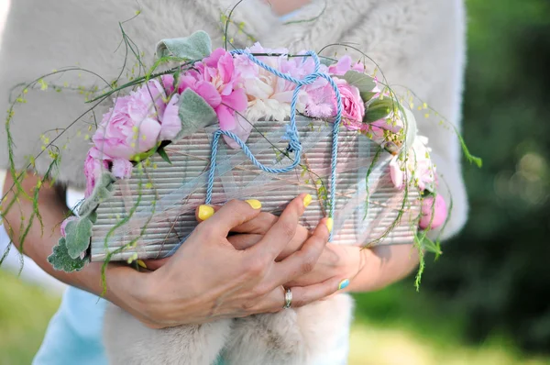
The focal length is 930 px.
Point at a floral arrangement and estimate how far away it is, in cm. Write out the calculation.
Pixel: (238, 114)
Edges: (93, 136), (409, 111)
Apparent size = √((409 − 93)² + (136 − 111)²) = 317 px
True size ≈ 26.0 cm
Distance from the camera = focal length × true size ÷ apparent size = 930 × 26.0 ÷ 317 = 76.3 cm
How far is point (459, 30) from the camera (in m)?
1.01
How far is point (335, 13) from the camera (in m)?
0.93
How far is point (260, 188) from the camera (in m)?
0.81
